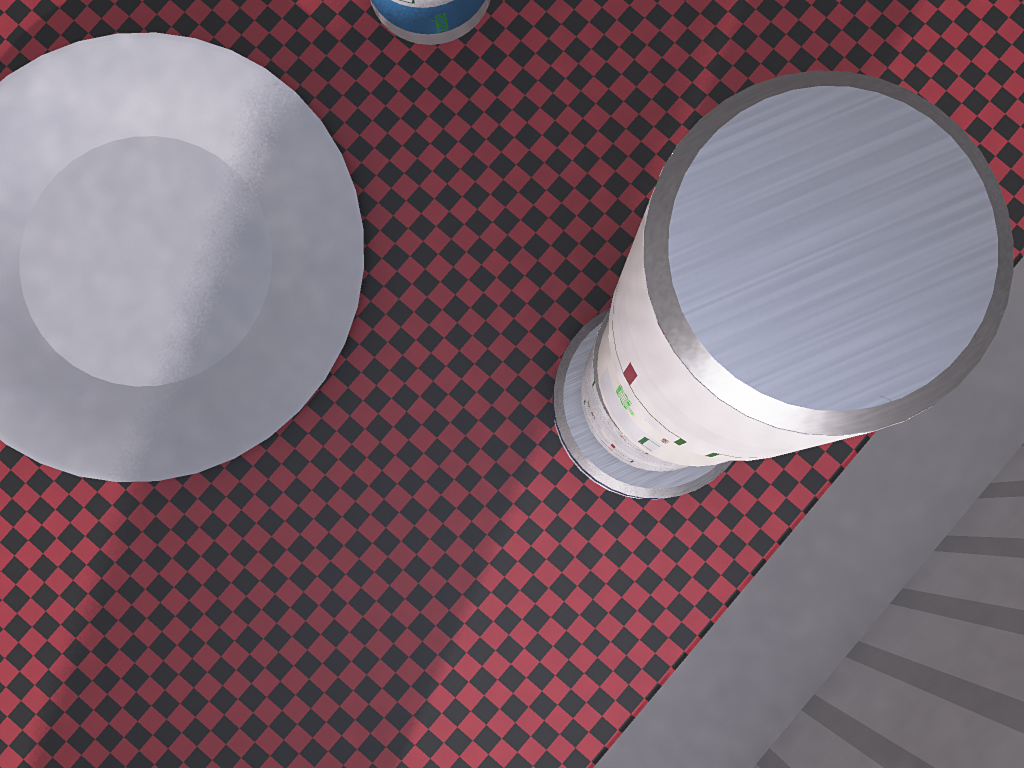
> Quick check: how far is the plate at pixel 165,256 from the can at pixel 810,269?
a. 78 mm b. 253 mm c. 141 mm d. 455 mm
d.
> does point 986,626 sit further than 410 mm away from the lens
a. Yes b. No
a.
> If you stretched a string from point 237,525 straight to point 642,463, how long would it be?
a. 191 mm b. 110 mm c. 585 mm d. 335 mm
a.
